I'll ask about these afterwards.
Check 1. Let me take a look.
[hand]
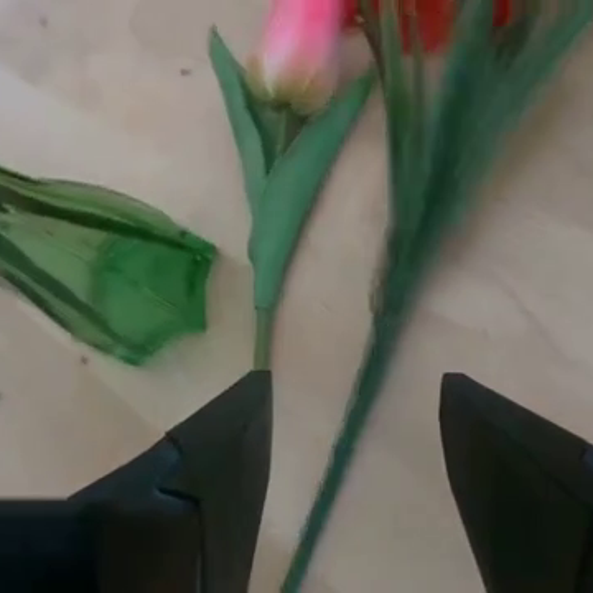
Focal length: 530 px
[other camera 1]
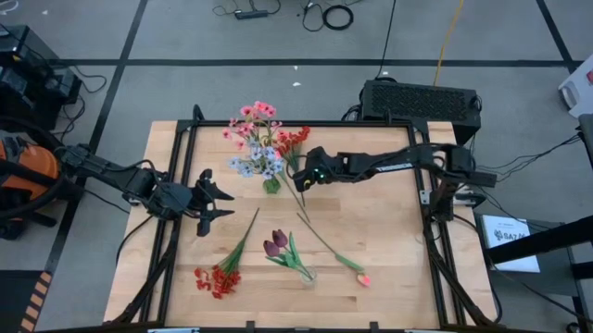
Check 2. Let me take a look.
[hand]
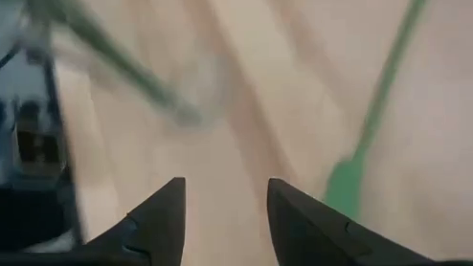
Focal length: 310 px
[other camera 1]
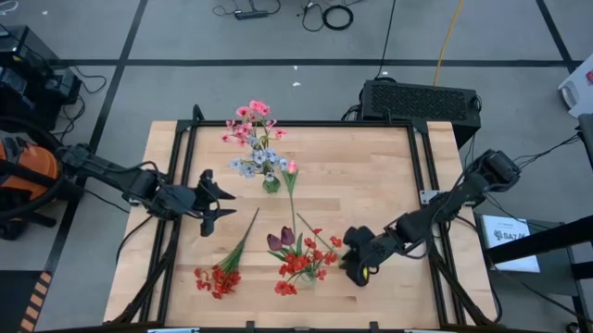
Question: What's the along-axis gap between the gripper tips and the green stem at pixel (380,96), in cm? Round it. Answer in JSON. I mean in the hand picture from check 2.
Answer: {"result_cm": 8}

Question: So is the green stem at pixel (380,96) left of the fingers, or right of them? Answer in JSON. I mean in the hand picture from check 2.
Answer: {"result": "right"}

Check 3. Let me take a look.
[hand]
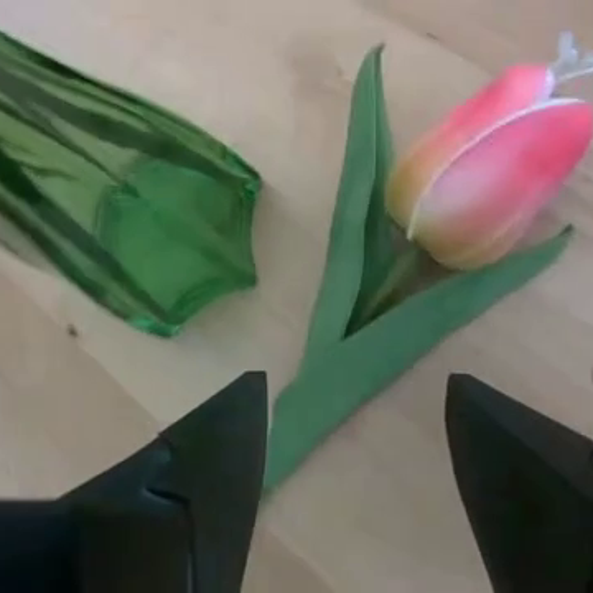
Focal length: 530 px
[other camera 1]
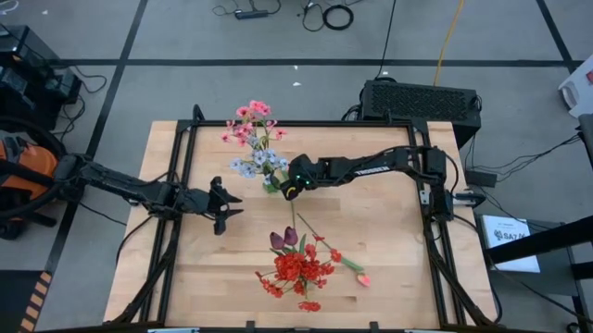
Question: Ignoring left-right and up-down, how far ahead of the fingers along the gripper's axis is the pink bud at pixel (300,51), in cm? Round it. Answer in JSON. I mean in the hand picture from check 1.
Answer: {"result_cm": 11}

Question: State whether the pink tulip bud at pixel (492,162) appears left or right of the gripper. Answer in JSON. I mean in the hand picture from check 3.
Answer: {"result": "right"}

